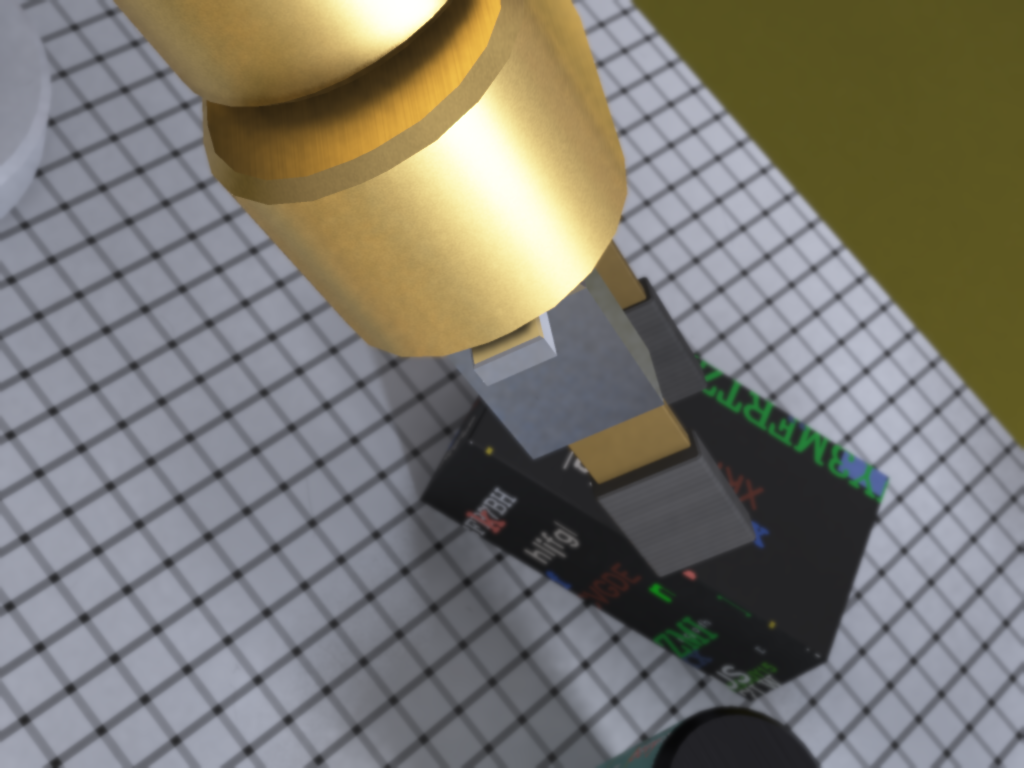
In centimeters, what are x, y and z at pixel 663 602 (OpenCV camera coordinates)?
(6.0, 8.6, 57.5)

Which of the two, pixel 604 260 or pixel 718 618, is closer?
pixel 604 260

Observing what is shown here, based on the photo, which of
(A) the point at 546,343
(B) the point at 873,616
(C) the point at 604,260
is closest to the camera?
(A) the point at 546,343

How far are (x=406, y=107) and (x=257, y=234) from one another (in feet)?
1.42

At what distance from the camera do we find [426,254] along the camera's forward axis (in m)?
0.21

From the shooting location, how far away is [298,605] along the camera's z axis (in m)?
0.56

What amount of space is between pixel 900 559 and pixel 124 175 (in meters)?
0.38

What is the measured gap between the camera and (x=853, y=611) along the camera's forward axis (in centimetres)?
64.7

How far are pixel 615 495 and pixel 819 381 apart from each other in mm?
417

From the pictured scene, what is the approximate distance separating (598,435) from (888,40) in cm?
163.5

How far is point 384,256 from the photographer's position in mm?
214

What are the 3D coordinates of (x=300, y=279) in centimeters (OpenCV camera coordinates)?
(-9.0, -4.4, 62.2)

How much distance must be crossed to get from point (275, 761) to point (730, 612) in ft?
0.59

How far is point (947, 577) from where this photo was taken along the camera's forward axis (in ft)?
2.21

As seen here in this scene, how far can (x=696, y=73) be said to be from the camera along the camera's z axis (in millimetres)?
1658

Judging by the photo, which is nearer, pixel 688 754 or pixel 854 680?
pixel 688 754

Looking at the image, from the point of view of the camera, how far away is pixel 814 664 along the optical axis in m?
0.56

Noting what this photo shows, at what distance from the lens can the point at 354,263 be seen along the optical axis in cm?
21.6

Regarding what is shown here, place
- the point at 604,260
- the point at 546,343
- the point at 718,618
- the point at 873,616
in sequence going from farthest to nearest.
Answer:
the point at 873,616 > the point at 718,618 > the point at 604,260 > the point at 546,343

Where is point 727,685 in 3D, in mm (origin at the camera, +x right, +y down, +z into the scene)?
(89, 125, 605)

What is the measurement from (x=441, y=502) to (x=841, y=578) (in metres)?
0.16

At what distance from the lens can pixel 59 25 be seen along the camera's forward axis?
2.083ft
